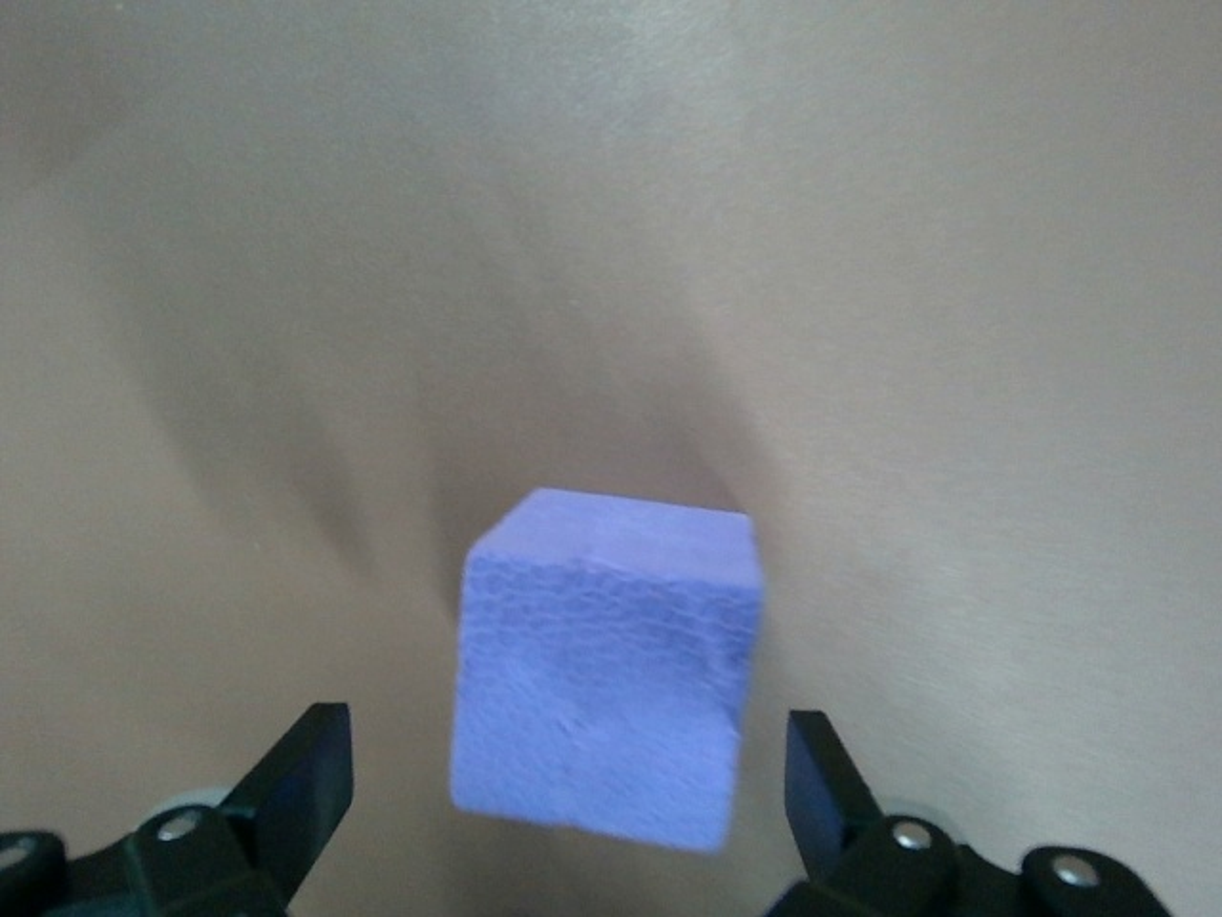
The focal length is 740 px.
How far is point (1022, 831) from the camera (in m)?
0.206
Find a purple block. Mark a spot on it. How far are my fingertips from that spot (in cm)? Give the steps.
Where the fingertips would meet: at (570, 746), depth ≈ 16.4 cm
Purple block: at (608, 606), depth ≈ 14.4 cm
Forward = object depth - fingertip depth = 14.4 - 16.4 = -2.0 cm
Right of the fingertips ≈ 0.9 cm
Down from the fingertips ≈ -3.5 cm
Total distance = √(forward² + right² + down²) = √((-2.0)² + 0.9² + (-3.5)²) = 4.1 cm
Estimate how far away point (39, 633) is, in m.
0.232
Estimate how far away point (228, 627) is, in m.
0.224
